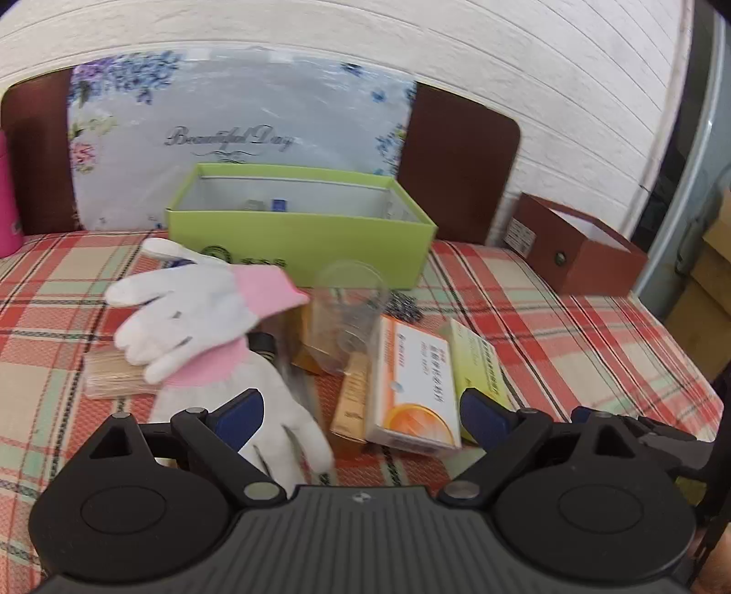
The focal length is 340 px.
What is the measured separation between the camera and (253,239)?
1.037 ft

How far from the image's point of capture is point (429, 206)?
525mm

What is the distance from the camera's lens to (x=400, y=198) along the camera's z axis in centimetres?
44.0

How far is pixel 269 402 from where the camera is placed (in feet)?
0.698

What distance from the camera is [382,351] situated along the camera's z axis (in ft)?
0.837

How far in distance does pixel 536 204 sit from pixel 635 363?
1.068 ft

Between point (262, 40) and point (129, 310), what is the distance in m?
0.368

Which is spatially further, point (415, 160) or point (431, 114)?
point (415, 160)

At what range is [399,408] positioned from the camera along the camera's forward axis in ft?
0.719

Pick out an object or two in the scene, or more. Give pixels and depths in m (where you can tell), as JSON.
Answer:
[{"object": "open green box", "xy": [297, 228], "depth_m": 0.319}, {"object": "orange-and-white medicine box", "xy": [411, 389], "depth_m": 0.237}, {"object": "clear plastic cup", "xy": [346, 315]}, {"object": "floral pillow", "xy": [238, 128], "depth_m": 0.377}]

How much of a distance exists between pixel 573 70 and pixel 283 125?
0.543 m

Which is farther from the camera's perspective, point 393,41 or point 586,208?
point 586,208

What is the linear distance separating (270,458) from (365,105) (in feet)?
1.400

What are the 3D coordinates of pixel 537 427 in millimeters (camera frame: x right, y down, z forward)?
(48, 33, 80)

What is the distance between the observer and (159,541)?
4.1cm

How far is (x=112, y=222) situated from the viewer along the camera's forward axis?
397mm

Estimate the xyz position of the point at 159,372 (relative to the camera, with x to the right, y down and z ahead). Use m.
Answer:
(-0.144, 0.045, 0.210)

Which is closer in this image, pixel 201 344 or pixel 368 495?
pixel 368 495
